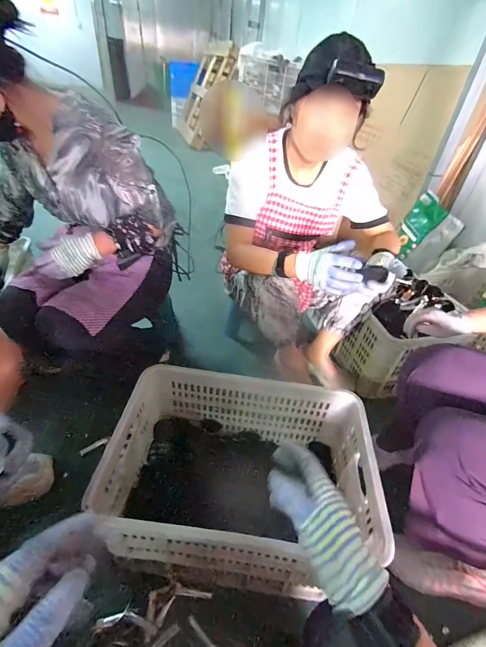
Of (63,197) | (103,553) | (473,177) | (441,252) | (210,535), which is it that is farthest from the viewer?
(473,177)

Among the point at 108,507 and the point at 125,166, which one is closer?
the point at 108,507

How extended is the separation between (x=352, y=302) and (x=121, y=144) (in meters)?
0.761

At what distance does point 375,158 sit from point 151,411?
2.075m

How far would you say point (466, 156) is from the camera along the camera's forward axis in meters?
1.492

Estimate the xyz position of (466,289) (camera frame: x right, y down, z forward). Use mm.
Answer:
(1060, -160, 1510)

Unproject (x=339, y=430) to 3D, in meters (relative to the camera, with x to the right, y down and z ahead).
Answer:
(0.254, 0.282, 0.839)

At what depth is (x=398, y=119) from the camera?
74.12 inches

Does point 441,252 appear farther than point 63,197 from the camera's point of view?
Yes

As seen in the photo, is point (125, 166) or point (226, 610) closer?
point (226, 610)

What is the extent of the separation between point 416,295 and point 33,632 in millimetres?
1301

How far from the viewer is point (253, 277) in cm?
85.3

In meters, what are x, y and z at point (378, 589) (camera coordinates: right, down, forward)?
(0.119, 0.233, 0.279)

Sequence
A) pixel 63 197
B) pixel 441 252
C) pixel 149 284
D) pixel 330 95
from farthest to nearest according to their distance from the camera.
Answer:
pixel 441 252 > pixel 149 284 > pixel 63 197 > pixel 330 95

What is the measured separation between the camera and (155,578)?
2.195ft

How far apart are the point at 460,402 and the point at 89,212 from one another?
1.050 meters

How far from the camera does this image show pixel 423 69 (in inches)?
67.84

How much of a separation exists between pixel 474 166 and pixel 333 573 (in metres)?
1.904

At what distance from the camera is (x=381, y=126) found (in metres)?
1.950

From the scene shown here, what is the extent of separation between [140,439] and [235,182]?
0.720 metres

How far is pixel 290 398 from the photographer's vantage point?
792 millimetres

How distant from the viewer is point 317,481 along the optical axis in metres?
0.353

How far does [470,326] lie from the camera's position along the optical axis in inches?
33.18
